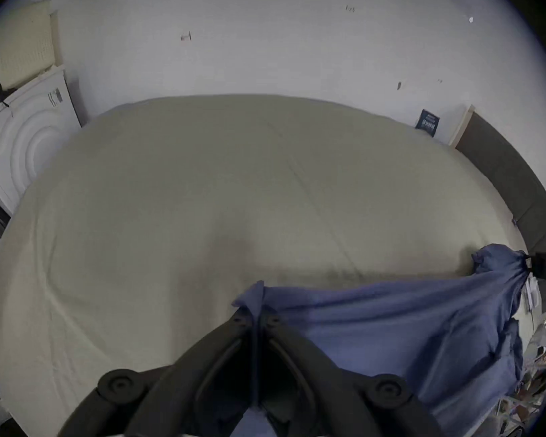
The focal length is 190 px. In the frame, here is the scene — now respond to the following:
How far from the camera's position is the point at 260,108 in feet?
1.784

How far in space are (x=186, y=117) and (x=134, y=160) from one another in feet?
0.756

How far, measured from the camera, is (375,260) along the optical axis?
0.749 ft

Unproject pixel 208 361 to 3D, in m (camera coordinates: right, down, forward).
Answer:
(-0.023, 0.054, 0.055)

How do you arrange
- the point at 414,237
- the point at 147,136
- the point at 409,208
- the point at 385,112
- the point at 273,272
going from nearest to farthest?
the point at 273,272
the point at 414,237
the point at 409,208
the point at 147,136
the point at 385,112

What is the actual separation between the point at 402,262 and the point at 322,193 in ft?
0.533

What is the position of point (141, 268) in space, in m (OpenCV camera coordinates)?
(-0.156, 0.058, 0.186)

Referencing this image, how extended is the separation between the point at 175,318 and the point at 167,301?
2.0 cm

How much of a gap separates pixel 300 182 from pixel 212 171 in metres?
0.146

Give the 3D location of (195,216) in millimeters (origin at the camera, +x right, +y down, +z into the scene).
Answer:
(-104, -3, 240)

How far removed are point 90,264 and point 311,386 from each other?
11.50 inches

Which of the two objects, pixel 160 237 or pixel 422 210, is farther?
pixel 422 210

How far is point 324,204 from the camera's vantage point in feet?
0.919

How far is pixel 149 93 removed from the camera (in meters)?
0.633

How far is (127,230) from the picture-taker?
214mm

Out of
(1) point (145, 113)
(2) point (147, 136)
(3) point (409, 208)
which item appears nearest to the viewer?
(3) point (409, 208)

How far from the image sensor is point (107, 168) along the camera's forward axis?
0.970ft

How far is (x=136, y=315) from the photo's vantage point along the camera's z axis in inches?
5.96

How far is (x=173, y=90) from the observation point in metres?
0.655

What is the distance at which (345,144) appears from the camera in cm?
42.8

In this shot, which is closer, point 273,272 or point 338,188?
point 273,272

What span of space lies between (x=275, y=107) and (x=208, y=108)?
21.5 cm
